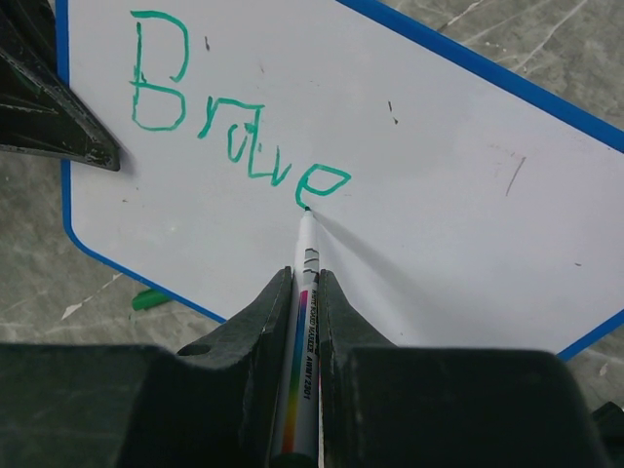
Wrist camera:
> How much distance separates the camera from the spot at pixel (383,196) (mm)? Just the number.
168
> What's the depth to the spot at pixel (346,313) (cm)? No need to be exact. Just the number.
10
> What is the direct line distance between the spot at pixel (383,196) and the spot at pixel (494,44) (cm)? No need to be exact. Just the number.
19
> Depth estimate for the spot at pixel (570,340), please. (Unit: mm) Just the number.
180
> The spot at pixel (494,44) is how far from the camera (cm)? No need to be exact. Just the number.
28
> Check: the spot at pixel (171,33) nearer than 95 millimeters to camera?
no
